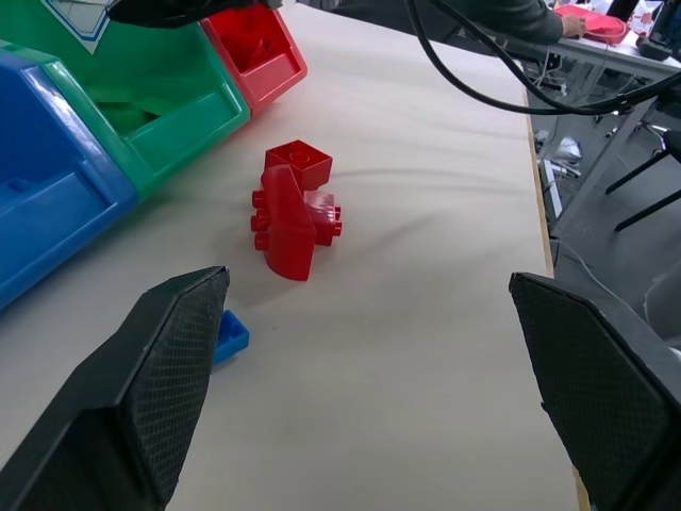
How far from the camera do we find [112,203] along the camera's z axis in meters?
0.181

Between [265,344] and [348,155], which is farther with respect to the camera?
[348,155]

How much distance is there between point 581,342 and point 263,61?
1.042 feet

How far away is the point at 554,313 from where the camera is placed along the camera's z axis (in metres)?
0.083

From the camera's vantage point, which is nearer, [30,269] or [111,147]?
[30,269]

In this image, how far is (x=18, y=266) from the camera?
0.148 m

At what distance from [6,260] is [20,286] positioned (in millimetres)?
10

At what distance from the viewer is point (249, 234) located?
0.783 ft

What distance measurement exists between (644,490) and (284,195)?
0.595 feet

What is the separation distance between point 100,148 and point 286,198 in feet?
0.282

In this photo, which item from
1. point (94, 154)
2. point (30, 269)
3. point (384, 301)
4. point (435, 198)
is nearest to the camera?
point (30, 269)

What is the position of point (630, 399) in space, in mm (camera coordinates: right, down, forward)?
(43, 21, 61)

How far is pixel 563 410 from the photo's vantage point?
0.078 metres

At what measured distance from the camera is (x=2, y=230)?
0.146 meters

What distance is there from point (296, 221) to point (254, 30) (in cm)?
23.8

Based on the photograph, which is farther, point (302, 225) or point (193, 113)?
point (193, 113)

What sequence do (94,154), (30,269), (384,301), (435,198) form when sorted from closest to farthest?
(30,269) → (94,154) → (384,301) → (435,198)

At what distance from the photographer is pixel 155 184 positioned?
0.205 meters

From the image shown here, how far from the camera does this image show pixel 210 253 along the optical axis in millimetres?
222

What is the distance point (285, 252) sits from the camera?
205mm

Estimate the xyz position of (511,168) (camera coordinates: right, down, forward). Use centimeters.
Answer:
(14.8, -7.7, 36.2)

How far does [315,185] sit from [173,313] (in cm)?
20.9

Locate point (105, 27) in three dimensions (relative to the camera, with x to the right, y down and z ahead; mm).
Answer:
(-153, -150, 270)
